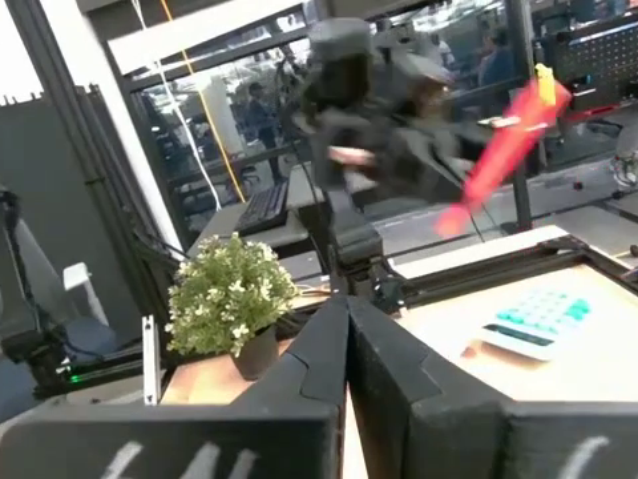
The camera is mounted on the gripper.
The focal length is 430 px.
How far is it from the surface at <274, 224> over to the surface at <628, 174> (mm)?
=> Around 2965 mm.
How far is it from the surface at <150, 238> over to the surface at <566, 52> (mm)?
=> Around 2102 mm.
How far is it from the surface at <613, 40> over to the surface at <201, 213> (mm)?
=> Around 3074 mm.
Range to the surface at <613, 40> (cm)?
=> Maybe 197.7 cm.
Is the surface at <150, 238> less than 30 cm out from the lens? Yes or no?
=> no
